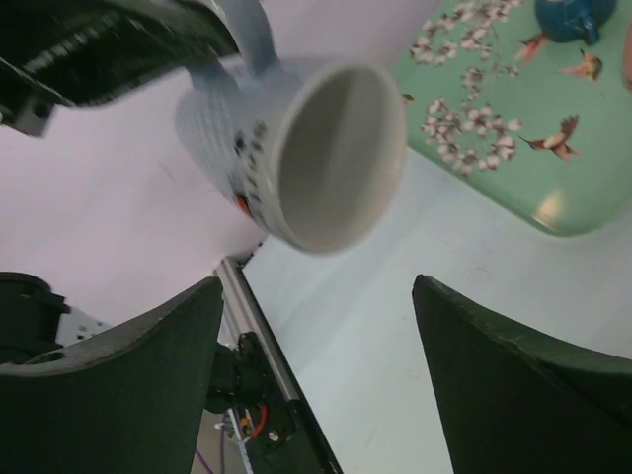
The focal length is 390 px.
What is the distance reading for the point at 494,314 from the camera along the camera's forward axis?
9.9 cm

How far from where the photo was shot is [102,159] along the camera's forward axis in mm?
626

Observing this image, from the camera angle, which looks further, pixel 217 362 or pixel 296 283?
pixel 296 283

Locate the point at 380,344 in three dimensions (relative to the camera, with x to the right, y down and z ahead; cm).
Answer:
(8.2, 14.2, 52.3)

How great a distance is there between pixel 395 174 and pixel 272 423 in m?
0.543

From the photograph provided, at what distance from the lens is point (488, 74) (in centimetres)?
56.0

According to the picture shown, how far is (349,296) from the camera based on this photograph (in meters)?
0.590

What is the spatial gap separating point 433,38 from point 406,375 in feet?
1.830

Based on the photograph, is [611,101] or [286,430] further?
[286,430]

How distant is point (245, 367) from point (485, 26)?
2.139 ft

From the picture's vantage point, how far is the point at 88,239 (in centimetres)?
69.3

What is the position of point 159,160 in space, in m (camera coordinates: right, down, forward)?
(-0.279, -0.137, 0.667)

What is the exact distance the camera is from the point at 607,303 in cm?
37.5

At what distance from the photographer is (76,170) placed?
2.027 ft

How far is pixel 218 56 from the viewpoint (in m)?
0.127

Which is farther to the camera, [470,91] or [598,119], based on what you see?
[470,91]

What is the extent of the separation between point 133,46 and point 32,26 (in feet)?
0.112
